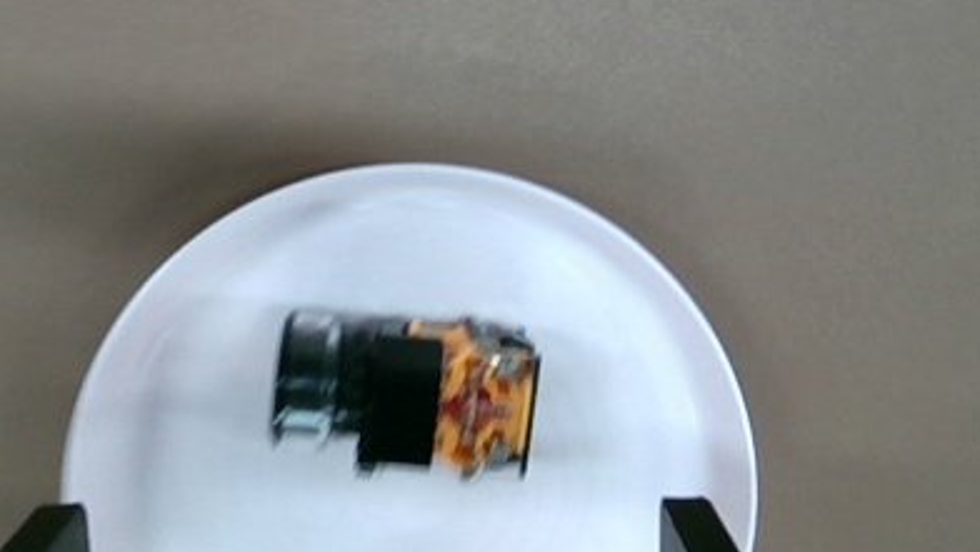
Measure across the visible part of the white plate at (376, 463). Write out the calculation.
Physical span: about 18.7 cm
Edges: (66, 463), (753, 463)
Apparent span = 753 - 66 = 687 px
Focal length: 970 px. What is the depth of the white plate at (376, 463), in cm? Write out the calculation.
Distance from the camera = focal length * physical span / apparent span = 970 * 18.7 / 687 = 26.4 cm
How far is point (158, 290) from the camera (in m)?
0.252
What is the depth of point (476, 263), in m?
0.264
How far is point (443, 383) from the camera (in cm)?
24.6
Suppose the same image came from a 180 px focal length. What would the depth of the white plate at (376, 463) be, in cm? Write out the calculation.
Distance from the camera = focal length * physical span / apparent span = 180 * 18.7 / 687 = 4.9 cm
